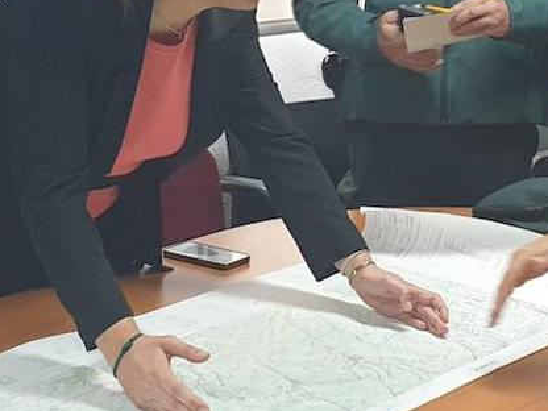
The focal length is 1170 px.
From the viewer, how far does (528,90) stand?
2603mm

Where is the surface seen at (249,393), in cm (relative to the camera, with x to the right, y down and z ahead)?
(-3, 23, 148)

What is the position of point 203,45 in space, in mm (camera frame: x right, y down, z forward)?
(-111, -252, 1822)

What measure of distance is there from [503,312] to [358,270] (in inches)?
8.9

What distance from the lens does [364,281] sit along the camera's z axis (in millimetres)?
1780

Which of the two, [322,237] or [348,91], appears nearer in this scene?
[322,237]

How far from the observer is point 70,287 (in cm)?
152

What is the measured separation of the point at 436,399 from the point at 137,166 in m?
0.62

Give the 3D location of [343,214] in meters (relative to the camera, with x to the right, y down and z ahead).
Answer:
(0.11, 0.01, 1.89)

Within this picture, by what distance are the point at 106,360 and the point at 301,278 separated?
1.61ft

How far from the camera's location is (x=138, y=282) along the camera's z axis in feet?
6.26

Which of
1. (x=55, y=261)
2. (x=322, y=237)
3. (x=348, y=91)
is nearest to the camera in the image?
(x=55, y=261)

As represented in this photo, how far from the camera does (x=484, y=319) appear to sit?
1771 millimetres

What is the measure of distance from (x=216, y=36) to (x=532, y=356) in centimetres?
67

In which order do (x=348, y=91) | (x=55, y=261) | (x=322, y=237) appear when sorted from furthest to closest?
(x=348, y=91)
(x=322, y=237)
(x=55, y=261)

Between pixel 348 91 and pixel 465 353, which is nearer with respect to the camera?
pixel 465 353

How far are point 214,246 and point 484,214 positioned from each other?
0.53 meters

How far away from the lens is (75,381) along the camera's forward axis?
4.95ft

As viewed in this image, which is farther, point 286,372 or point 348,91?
point 348,91

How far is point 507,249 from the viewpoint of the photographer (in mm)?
2037

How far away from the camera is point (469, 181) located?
2.68 m

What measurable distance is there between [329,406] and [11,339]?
491 millimetres

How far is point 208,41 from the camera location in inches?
71.7
